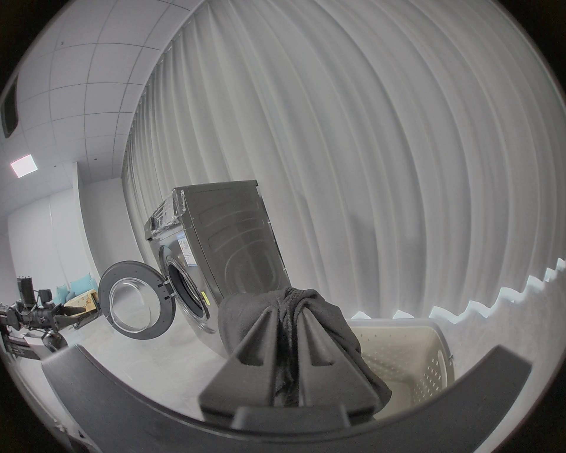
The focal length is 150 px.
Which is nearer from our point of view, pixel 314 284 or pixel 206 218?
pixel 206 218

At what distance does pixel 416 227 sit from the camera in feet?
1.466

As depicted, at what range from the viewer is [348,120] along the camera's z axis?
44.0cm

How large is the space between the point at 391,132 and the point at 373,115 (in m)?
0.087

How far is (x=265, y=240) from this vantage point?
68.4 centimetres

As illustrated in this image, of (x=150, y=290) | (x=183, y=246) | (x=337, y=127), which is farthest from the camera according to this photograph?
(x=150, y=290)

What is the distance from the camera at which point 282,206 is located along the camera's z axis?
0.725m

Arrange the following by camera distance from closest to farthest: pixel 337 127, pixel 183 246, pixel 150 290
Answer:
1. pixel 183 246
2. pixel 337 127
3. pixel 150 290

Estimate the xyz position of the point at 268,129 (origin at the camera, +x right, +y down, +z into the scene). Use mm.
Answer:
(-75, -474, 668)

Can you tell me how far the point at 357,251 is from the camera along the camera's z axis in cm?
61.7

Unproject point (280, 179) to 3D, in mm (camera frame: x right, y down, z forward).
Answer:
(-14, -220, 707)

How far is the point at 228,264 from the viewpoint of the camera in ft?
1.620

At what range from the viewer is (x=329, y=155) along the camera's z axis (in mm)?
572

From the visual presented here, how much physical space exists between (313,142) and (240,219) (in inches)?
17.06

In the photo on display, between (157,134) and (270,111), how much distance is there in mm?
1325

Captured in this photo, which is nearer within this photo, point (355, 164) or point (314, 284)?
point (355, 164)

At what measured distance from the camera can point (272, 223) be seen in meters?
0.734

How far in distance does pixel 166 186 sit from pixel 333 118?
1479 mm

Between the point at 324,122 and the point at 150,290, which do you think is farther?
the point at 150,290

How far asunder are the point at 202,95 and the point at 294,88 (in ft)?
2.480

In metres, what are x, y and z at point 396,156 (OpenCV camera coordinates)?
(0.390, -0.243, 0.427)

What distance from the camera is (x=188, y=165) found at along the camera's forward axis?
3.249 ft

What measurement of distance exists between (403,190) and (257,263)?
62.0 centimetres
